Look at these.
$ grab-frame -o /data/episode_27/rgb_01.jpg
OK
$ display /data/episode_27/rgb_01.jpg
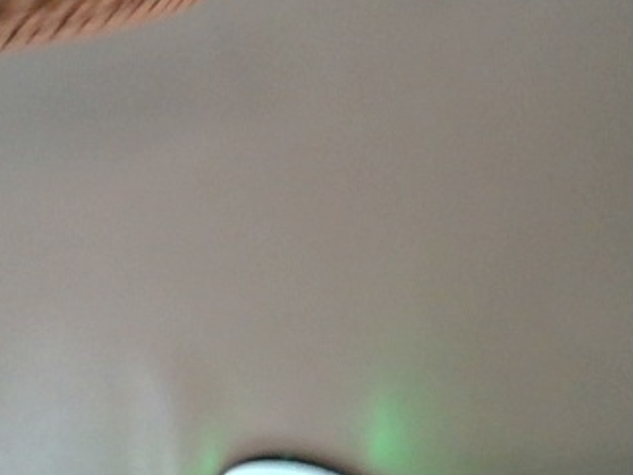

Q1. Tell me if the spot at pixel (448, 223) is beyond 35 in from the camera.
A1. No

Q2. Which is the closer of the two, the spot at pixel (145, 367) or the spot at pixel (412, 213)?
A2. The spot at pixel (412, 213)

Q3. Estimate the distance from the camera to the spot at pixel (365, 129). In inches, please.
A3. Approximately 15.4 in

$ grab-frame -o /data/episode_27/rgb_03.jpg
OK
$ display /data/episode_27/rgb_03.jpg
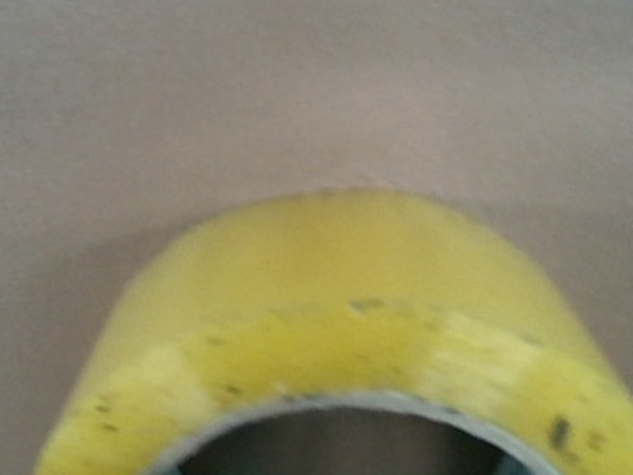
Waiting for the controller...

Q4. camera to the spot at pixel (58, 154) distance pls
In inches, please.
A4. Approximately 5.6 in

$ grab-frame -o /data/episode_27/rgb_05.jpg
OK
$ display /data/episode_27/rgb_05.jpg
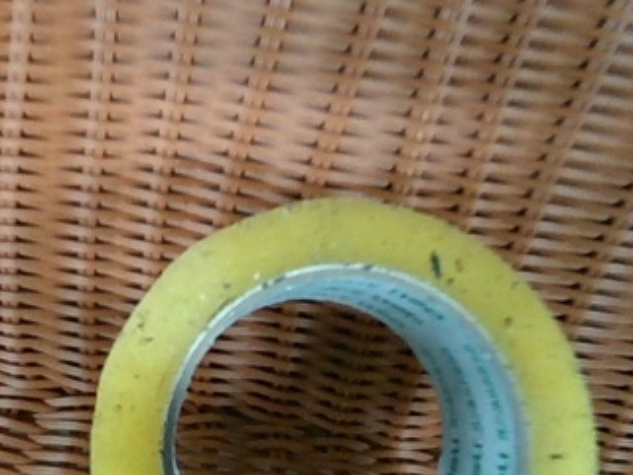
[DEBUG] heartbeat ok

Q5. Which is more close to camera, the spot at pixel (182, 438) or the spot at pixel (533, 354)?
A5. The spot at pixel (533, 354)

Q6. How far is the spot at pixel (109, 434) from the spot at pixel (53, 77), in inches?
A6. Approximately 4.0 in

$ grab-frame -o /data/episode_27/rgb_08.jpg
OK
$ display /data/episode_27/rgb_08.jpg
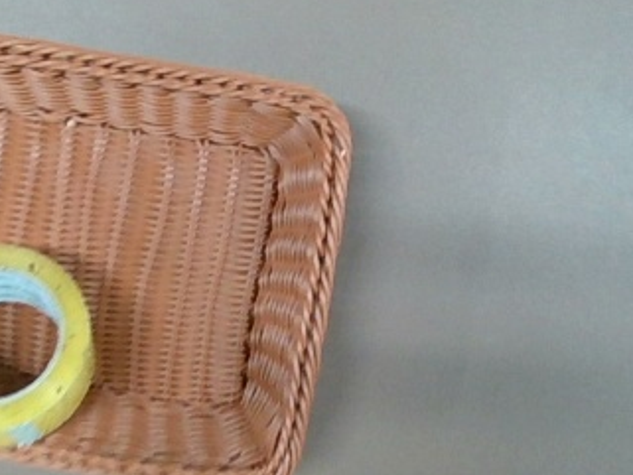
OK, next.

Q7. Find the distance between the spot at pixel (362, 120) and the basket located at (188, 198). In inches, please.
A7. Approximately 4.8 in

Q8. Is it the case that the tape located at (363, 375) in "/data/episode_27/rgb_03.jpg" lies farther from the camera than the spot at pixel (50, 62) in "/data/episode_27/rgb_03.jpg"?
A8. No

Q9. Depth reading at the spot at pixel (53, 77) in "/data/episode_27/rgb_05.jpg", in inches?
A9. Approximately 8.0 in

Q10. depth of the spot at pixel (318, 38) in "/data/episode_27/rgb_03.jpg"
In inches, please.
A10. Approximately 5.4 in

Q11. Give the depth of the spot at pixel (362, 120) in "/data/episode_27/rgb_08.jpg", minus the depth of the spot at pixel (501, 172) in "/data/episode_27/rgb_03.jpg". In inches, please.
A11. 14.1 in

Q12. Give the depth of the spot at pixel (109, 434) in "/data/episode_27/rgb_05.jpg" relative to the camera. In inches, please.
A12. Approximately 6.3 in

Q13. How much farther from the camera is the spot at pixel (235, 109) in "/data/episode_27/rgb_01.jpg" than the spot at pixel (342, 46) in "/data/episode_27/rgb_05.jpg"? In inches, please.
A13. 7.3 in

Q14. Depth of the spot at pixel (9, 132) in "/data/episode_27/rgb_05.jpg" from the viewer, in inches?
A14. Approximately 8.1 in

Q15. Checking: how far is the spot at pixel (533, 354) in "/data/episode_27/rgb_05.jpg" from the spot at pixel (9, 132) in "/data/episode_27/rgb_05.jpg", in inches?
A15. Approximately 5.9 in

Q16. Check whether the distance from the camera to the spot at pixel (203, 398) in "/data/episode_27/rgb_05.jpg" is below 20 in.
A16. Yes

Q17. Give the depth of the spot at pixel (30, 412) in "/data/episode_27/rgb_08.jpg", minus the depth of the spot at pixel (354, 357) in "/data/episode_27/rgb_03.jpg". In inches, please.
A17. 11.8 in

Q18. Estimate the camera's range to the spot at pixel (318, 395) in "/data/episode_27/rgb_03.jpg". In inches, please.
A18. Approximately 4.1 in

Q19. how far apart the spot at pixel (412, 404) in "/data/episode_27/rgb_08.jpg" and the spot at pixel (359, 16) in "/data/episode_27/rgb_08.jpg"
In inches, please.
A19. Approximately 10.2 in

